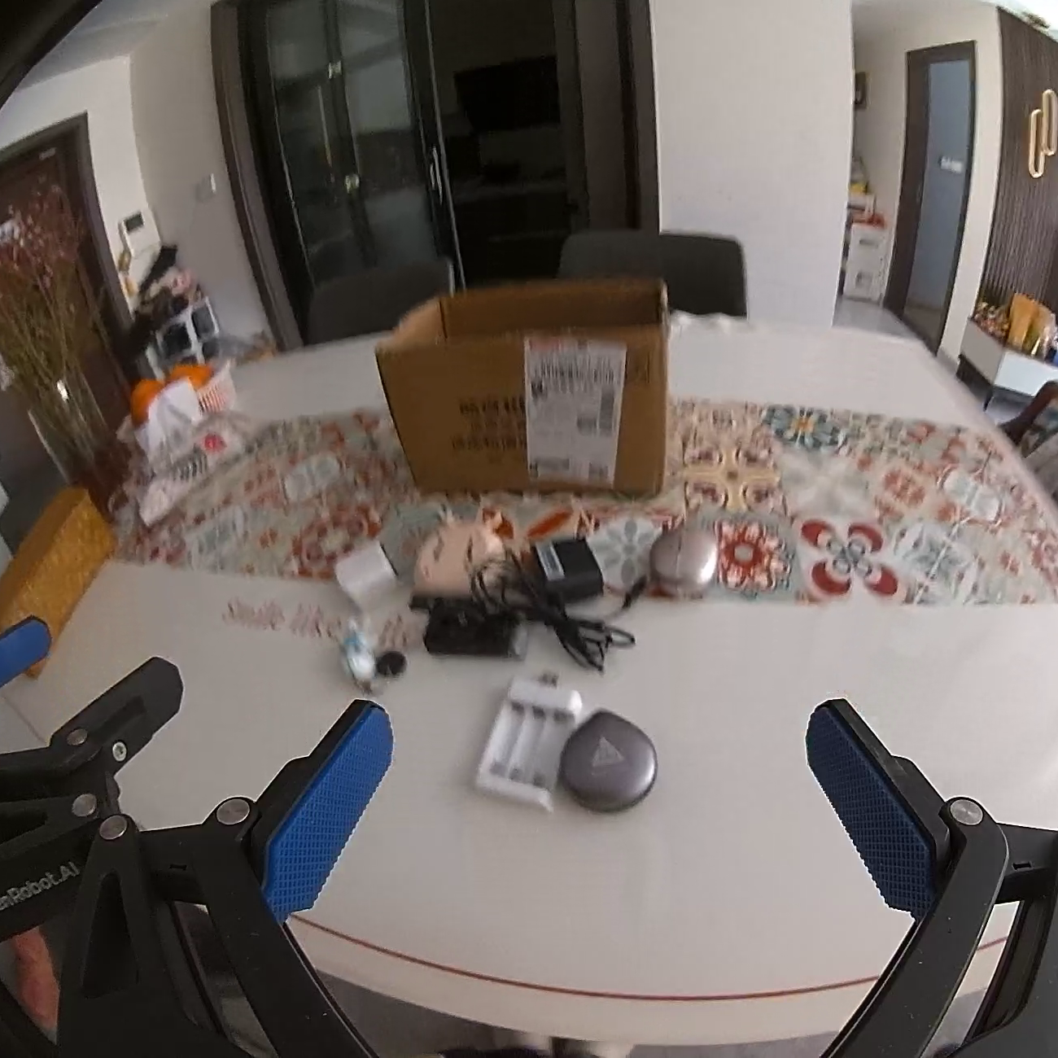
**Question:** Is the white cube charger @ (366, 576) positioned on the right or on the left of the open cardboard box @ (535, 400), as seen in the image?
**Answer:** left

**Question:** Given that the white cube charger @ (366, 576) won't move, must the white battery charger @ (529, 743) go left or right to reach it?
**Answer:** left

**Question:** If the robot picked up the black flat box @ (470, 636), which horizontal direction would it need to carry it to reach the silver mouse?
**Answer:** right

